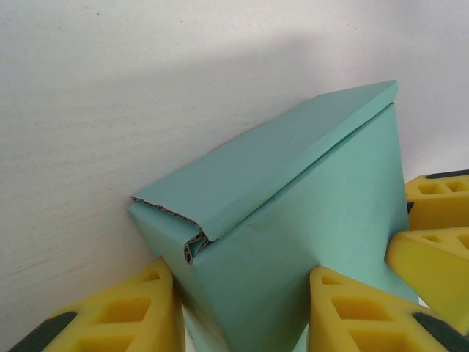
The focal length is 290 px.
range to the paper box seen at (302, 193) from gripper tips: 0.037 m
